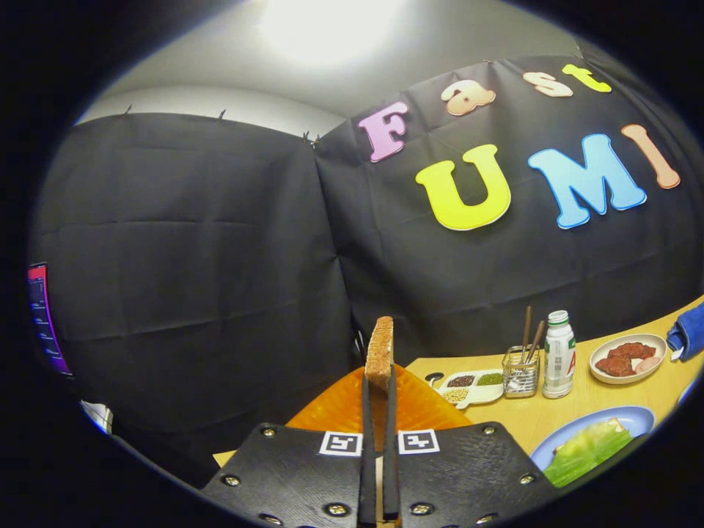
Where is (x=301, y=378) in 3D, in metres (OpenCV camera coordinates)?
(-0.189, 0.461, 0.750)

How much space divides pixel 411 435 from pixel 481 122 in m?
1.06

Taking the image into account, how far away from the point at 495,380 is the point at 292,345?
64.8 centimetres

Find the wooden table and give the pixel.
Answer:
[583, 400]

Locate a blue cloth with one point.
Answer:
(696, 328)

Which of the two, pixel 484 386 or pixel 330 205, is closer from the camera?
pixel 484 386

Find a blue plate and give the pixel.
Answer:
(623, 419)

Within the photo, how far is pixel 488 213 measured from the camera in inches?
27.13

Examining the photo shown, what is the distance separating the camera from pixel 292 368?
0.75 m

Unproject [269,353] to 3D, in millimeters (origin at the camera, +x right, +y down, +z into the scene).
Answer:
(-282, 333, 717)

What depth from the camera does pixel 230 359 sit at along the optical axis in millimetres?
625

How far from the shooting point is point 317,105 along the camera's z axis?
179.5cm

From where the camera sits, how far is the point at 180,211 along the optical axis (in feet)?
2.11

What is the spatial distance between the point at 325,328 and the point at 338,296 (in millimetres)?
163

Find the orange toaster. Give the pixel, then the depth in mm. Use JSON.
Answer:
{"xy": [341, 407], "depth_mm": 92}

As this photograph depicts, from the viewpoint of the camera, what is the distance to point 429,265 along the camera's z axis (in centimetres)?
81.1

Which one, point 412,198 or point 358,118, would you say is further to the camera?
point 358,118

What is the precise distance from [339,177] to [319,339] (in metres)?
0.84

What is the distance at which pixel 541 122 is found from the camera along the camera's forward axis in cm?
50.7

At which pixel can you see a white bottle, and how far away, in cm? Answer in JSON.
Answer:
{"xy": [559, 355], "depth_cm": 26.8}

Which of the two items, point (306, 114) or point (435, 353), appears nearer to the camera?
point (435, 353)

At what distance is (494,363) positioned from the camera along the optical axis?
560 mm
